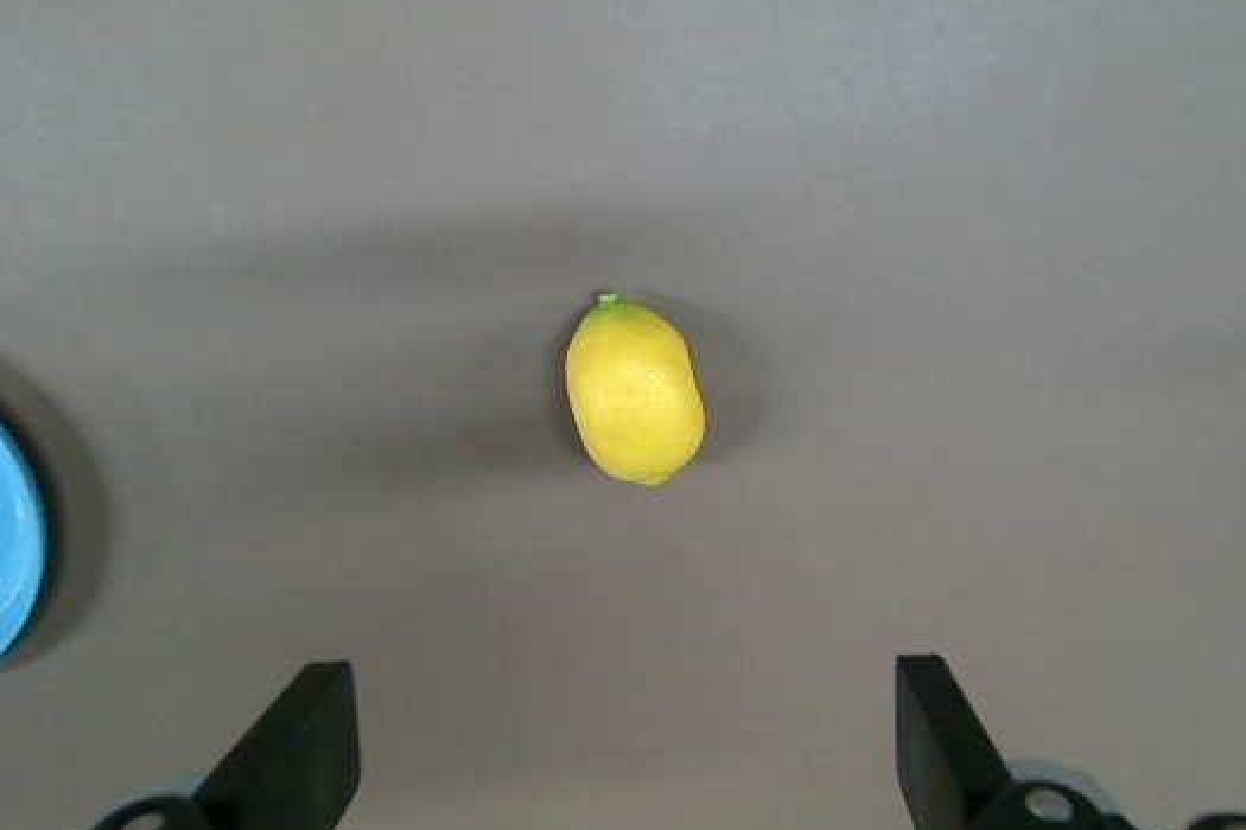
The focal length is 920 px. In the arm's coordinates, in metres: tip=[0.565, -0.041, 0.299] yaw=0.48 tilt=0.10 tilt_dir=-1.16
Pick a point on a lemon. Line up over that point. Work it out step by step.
Lemon: pixel (632, 392)
Going straight down, the gripper lands at: (663, 345)
Offset right in the image ≈ -0.014 m
Offset up in the image ≈ -0.019 m
Image right, in the arm's axes = (cos(yaw), sin(yaw)) = (cos(0.48), sin(0.48)) = (0.887, 0.462)
Image up, in the arm's axes = (-sin(yaw), cos(yaw)) = (-0.462, 0.887)
Move = offset right * image right + offset up * image up = -0.014 * (0.887, 0.462) + (-0.019) * (-0.462, 0.887) = (-0.004, -0.023) m
Goal = tip + move = (0.565, -0.041) + (-0.004, -0.023) = (0.561, -0.064) m
Length of the move = sqrt((-0.004)^2 + (-0.023)^2) = 0.023 m
Already lined up (within 0.02 m)? 0.023 >= 0.02, so no
